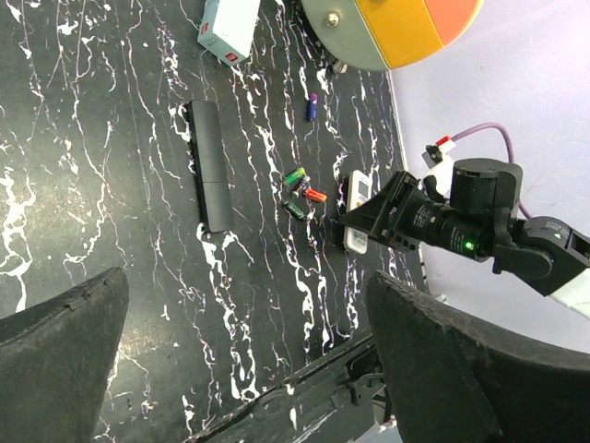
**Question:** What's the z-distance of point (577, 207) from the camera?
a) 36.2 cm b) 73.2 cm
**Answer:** b

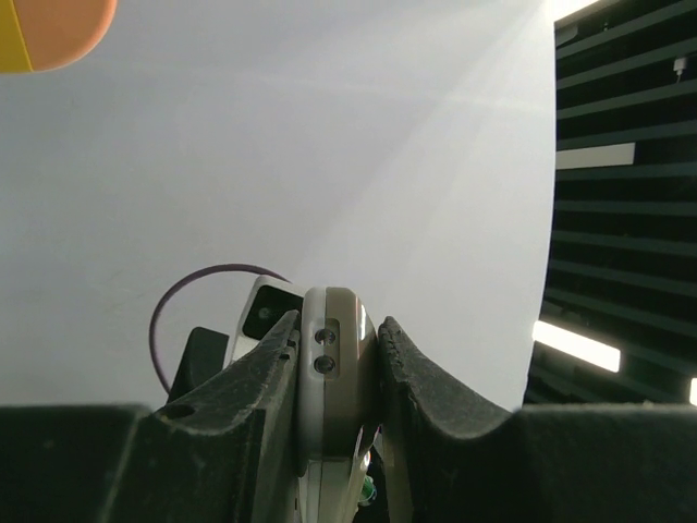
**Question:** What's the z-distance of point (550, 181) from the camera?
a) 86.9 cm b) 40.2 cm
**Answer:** a

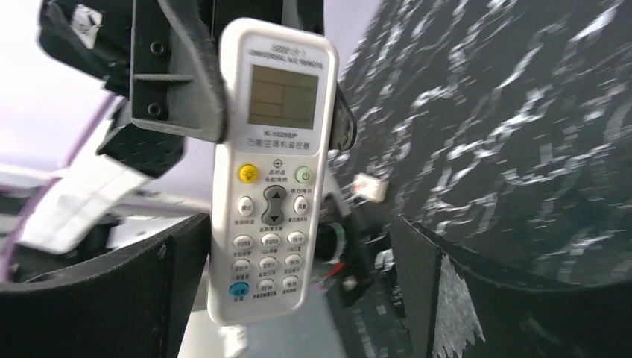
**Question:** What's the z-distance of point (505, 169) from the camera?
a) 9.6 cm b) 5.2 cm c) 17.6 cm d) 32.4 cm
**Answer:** d

